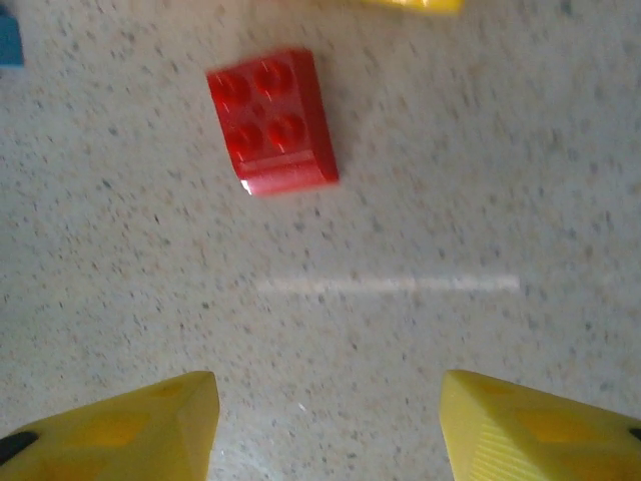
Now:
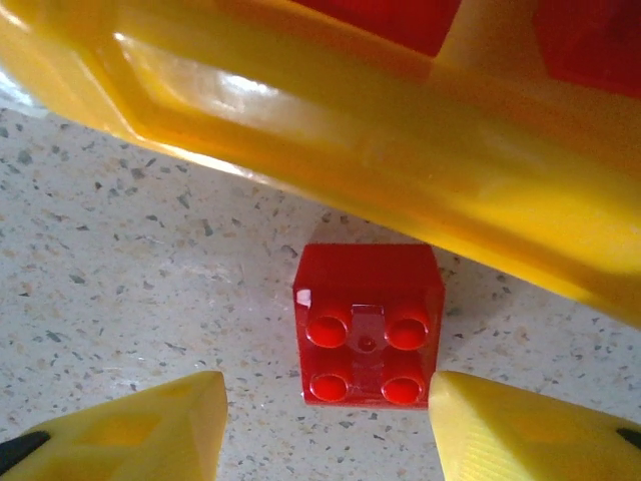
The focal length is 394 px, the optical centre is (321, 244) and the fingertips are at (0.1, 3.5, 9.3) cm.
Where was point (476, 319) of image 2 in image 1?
[362, 96]
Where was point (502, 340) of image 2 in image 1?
[388, 112]
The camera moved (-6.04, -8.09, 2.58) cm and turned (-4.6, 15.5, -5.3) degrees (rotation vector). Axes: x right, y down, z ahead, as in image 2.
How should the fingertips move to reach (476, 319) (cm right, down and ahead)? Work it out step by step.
In image 1: (362, 96)
Lens distortion: small
With the camera's turn undone = (362, 96) rotated by (4.6, -15.5, 5.3) degrees = (270, 58)
Shift in y = 58 - 319 = -261 px
Pixels from centre = 58 - 244 = -186 px
Depth = (focal length * move down - pixels from centre * move ahead) / shift = (394 * (-8.09) - (-186) * 2.58) / (-261) = (-3187.46 - (-479.88)) / (-261) = -2707.58 / (-261) = 10.4 cm
Right of the camera = (x - centre x) * depth / focal length = (476 - 321) * 10.4 / 394 = 4.1 cm
Down from the camera = (y - centre y) * depth / focal length = (319 - 244) * 10.4 / 394 = 2.0 cm
Offset = (right, down, depth) - fingertips = (4.1, 2.0, 10.4) - (0.1, 3.5, 9.3) = (4.0, -1.5, 1.1) cm
Between the fingers? no
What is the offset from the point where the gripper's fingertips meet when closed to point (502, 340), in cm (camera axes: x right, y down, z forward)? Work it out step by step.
In image 1: (388, 112)
Lens distortion: small
With the camera's turn undone = (388, 112) rotated by (4.6, -15.5, 5.3) degrees = (295, 80)
Shift in y = 80 - 340 = -260 px
Pixels from centre = 80 - 244 = -164 px
Depth = (focal length * move down - pixels from centre * move ahead) / shift = (394 * (-8.09) - (-164) * 2.58) / (-260) = (-3187.46 - (-423.12)) / (-260) = -2764.34 / (-260) = 10.6 cm
Right of the camera = (x - centre x) * depth / focal length = (502 - 321) * 10.6 / 394 = 4.9 cm
Down from the camera = (y - centre y) * depth / focal length = (340 - 244) * 10.6 / 394 = 2.6 cm
Offset = (right, down, depth) - fingertips = (4.9, 2.6, 10.6) - (0.1, 3.5, 9.3) = (4.8, -0.9, 1.3) cm
Between the fingers? no
